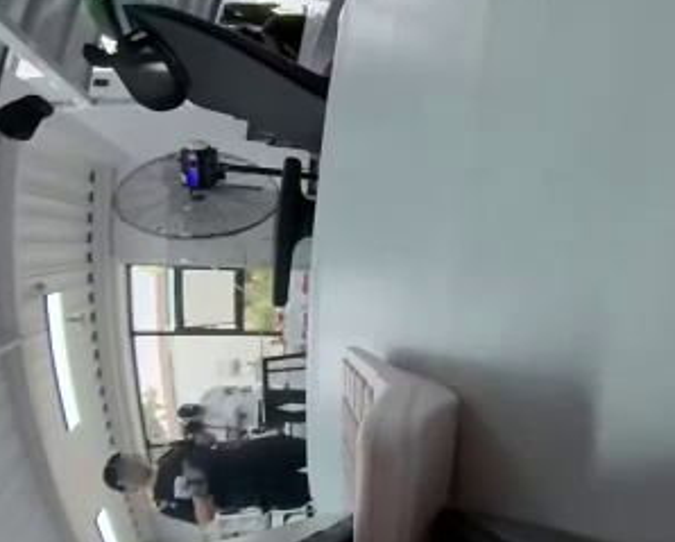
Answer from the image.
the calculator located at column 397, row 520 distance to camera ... 7.1 cm
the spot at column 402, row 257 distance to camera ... 15.3 cm
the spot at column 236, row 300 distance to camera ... 460.0 cm
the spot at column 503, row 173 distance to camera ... 9.1 cm
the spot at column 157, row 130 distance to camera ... 404.3 cm
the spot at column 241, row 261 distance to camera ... 398.0 cm
